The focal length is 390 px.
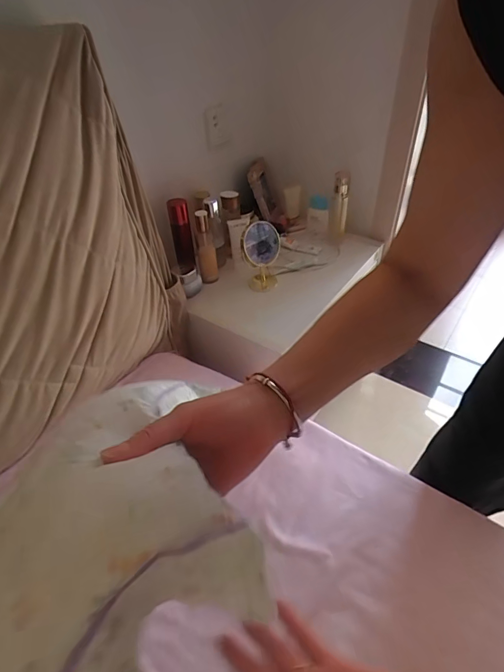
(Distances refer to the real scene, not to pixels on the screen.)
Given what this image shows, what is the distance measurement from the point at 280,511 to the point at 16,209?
1.767 ft

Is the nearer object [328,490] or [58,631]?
[58,631]

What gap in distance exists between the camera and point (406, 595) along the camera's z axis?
18.84 inches

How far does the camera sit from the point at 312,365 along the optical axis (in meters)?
0.324

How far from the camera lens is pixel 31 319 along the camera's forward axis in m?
0.551

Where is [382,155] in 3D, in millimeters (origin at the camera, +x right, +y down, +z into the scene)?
(312, -432, 931)

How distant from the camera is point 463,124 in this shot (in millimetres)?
233

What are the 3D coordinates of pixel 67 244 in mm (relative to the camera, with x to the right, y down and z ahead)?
(-265, -132, 560)

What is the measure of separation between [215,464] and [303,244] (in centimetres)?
82.8

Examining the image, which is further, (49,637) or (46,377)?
(46,377)

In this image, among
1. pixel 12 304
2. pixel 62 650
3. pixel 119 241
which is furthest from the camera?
pixel 119 241

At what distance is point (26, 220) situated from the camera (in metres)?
0.505

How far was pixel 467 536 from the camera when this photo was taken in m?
0.539

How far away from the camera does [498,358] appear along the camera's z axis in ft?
1.896

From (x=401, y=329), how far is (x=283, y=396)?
12.9 centimetres

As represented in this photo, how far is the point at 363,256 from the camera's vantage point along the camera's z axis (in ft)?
3.312

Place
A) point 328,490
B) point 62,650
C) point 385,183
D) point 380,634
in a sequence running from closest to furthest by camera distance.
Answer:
point 62,650 → point 380,634 → point 328,490 → point 385,183

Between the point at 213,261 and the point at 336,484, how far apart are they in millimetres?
582

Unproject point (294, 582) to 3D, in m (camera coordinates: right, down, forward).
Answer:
(0.054, 0.311, 0.491)

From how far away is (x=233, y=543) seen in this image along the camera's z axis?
213 mm

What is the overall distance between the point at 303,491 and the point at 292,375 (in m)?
0.334

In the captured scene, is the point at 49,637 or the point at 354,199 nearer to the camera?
the point at 49,637

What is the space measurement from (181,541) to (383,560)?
0.415 metres
